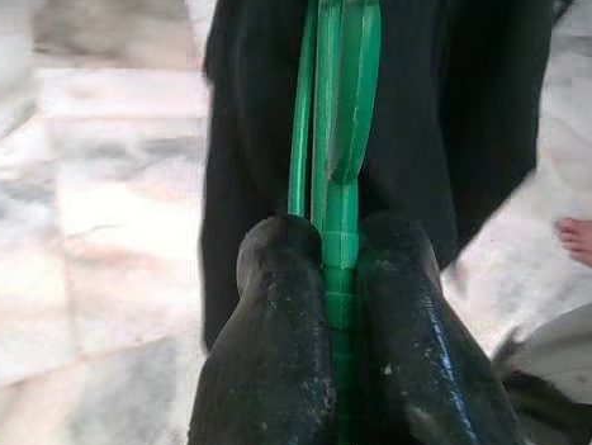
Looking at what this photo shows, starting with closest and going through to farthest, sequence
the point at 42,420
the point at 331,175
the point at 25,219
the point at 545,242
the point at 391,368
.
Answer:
the point at 391,368
the point at 331,175
the point at 42,420
the point at 25,219
the point at 545,242

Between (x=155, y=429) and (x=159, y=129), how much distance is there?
506 millimetres

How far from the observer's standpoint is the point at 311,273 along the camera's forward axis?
2.95 inches

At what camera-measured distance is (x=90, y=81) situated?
94.5 cm

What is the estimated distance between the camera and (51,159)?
866mm

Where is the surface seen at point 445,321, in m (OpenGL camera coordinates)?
(0.019, -0.013, -0.065)

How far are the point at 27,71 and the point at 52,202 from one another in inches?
11.41

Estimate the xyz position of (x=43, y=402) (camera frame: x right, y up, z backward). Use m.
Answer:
(-0.347, -0.249, -0.693)

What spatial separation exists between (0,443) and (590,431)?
68.9 centimetres

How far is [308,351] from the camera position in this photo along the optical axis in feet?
0.198

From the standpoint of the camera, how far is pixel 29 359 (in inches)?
28.24

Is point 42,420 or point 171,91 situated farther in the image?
point 171,91

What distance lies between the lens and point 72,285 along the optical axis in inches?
30.43

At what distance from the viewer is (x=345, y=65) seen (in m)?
0.075

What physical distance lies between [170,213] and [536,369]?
61.9cm

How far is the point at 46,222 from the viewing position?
0.816 m

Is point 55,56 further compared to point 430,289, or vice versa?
point 55,56

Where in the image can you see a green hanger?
(339, 105)
